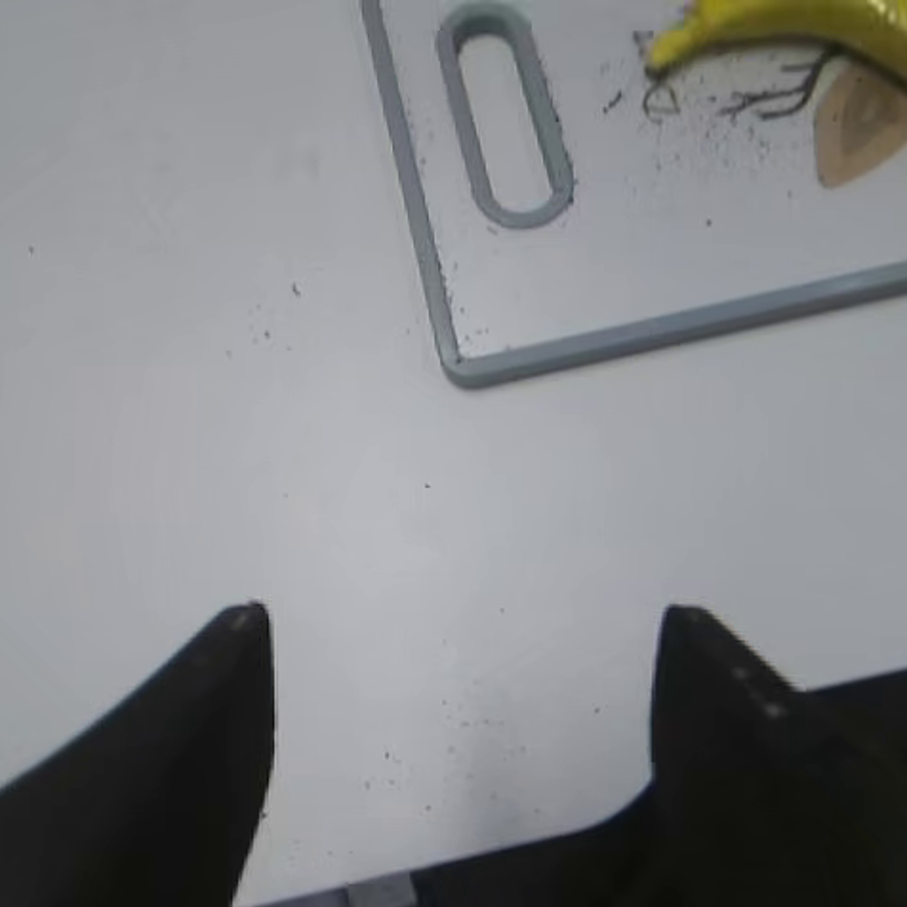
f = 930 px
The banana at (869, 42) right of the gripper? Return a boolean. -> True
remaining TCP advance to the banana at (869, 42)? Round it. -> Close to 30 centimetres.
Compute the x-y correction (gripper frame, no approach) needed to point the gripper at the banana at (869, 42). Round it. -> Go 16 centimetres right and 8 centimetres up.
